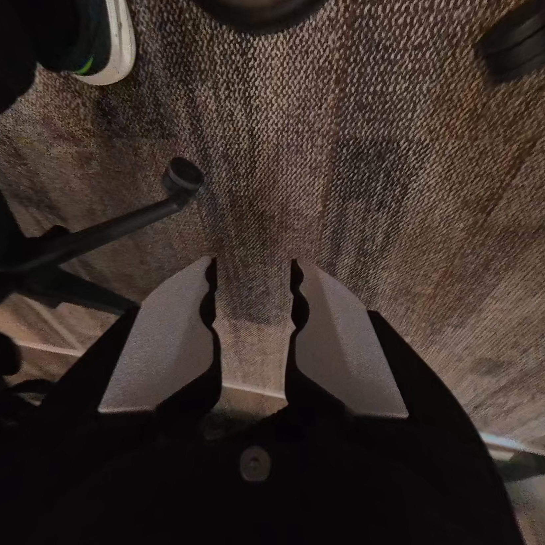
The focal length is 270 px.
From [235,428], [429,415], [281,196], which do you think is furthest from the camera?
[235,428]

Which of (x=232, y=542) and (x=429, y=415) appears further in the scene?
(x=429, y=415)

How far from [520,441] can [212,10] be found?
1.449 m

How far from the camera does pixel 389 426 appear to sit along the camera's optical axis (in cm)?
6.2

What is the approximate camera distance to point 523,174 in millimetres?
398

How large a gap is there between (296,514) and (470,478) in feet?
0.119

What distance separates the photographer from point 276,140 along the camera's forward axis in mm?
419

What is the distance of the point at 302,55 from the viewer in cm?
34.5

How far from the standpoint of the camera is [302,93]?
1.220 feet

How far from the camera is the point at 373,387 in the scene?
7.0 cm

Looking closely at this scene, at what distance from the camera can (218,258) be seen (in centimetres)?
61.8

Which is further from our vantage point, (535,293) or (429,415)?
(535,293)

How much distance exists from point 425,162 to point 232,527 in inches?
18.70

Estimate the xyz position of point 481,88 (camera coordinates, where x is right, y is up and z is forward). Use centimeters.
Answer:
(24.7, 22.0, 34.2)

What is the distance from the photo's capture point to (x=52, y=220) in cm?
62.6

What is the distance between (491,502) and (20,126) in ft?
2.399

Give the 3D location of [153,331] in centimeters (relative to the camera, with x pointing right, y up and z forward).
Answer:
(-3.7, -1.8, 8.0)

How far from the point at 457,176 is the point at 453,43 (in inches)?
6.47

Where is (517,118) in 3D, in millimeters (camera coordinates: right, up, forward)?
(301, 190, 357)

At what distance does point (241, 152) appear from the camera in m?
0.440

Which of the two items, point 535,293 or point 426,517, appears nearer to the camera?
point 426,517

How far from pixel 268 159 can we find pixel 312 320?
1.330ft

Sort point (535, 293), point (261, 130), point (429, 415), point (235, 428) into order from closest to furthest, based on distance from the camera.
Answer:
point (429, 415) < point (261, 130) < point (535, 293) < point (235, 428)
